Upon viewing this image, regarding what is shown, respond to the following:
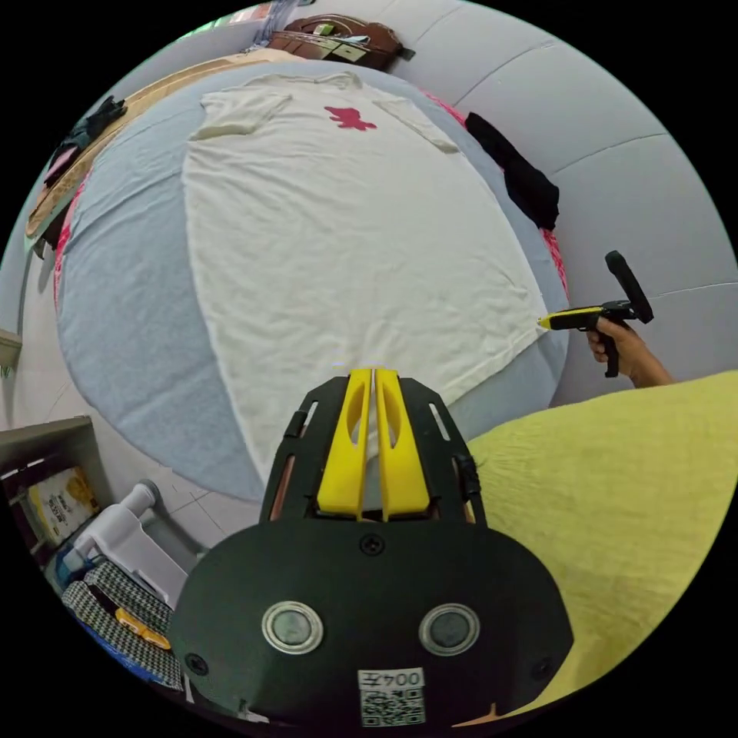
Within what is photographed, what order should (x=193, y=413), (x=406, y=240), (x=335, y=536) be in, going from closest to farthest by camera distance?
(x=335, y=536)
(x=193, y=413)
(x=406, y=240)

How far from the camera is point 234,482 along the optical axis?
171 mm

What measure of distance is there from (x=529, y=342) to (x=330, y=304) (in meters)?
0.400

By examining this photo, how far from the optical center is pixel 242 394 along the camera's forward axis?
17.8cm

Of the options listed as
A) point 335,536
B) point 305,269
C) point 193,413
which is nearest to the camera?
point 335,536

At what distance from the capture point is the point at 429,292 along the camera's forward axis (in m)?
0.272

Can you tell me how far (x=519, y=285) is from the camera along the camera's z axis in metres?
0.384

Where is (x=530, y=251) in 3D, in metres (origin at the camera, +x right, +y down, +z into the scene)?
(0.434, -0.346, 0.445)

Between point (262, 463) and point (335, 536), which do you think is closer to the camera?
point (335, 536)

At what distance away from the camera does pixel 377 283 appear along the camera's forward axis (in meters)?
0.241

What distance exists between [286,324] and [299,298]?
0.098 ft

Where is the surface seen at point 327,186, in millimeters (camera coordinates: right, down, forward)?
(-61, -250, 215)

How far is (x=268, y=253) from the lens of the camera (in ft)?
0.622

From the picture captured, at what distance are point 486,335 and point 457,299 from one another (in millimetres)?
79

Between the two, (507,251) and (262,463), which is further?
(507,251)

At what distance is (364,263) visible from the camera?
0.234m

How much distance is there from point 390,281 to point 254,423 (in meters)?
0.217

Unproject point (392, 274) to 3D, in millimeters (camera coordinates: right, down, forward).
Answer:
(23, -126, 249)

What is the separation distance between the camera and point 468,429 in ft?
0.957

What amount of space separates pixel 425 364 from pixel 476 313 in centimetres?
13.7

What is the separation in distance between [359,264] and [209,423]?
0.761 ft

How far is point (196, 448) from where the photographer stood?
15.8 centimetres

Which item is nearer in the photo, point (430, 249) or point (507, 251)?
point (430, 249)
